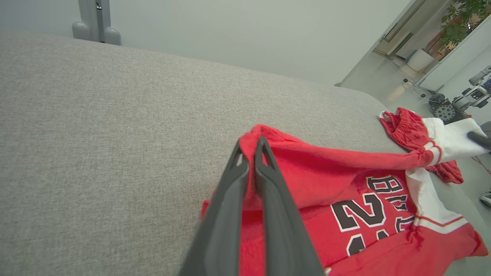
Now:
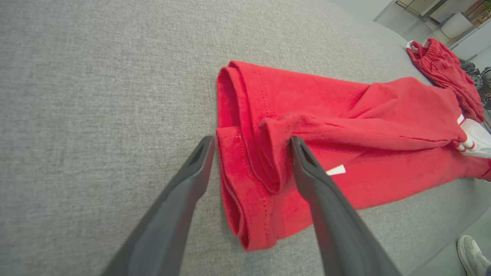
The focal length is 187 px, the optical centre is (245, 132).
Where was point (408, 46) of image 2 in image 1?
[380, 116]
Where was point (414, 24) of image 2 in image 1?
[382, 63]
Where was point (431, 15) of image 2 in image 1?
[397, 53]
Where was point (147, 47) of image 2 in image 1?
[134, 228]
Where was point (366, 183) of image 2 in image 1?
out of view
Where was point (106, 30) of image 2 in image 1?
[93, 217]
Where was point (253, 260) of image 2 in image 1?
out of view
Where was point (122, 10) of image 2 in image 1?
[108, 184]
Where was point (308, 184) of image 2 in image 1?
on the gripper
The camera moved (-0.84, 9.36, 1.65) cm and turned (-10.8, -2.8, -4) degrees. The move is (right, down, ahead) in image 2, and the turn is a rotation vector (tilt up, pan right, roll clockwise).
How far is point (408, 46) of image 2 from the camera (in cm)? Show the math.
In image 1: (380, 116)
Lens distortion: too large to triangulate
Depth by eye ≈ 39.0 cm
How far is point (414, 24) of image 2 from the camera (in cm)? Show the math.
In image 1: (382, 63)
Lens distortion: too large to triangulate
Depth by eye ≈ 254.3 cm
